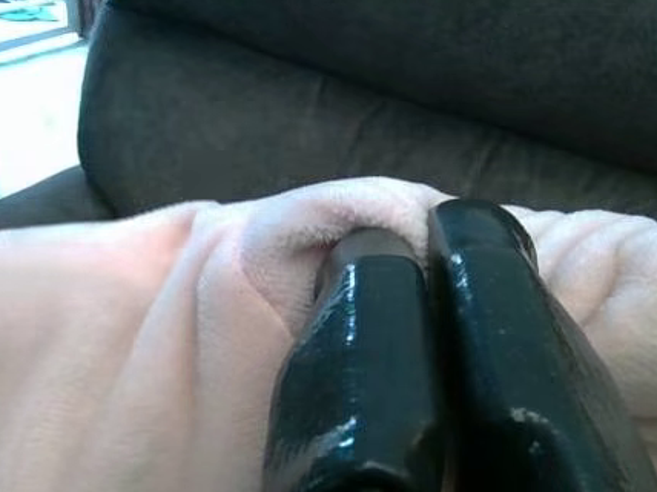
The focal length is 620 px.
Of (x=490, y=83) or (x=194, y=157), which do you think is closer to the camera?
(x=490, y=83)

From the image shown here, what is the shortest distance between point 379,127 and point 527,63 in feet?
0.437

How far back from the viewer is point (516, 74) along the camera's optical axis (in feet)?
1.552

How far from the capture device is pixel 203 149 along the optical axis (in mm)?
592

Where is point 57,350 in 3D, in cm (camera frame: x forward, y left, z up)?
(9.4, 4.1, -1.6)

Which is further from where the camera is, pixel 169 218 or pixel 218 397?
pixel 169 218

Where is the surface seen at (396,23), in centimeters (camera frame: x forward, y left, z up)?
(49.3, -5.4, 17.4)

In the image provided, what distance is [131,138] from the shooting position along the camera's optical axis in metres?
0.642

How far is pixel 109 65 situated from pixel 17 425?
628 millimetres

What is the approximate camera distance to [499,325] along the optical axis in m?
0.061

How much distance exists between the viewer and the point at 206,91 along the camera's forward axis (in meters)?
0.595

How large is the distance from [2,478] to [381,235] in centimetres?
6.0

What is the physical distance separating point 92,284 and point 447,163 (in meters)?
0.452

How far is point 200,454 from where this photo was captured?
3.29 inches

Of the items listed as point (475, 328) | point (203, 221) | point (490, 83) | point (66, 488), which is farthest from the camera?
point (490, 83)

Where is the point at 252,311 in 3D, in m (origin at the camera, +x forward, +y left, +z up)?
(0.090, 0.011, -0.010)

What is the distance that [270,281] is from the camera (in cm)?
9.1

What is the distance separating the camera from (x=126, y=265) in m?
0.107

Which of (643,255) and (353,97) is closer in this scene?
(643,255)

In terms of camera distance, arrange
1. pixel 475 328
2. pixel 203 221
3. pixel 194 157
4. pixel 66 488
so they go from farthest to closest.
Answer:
pixel 194 157
pixel 203 221
pixel 66 488
pixel 475 328

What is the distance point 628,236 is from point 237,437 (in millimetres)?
66

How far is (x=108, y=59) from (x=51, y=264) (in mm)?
602

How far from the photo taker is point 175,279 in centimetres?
9.9
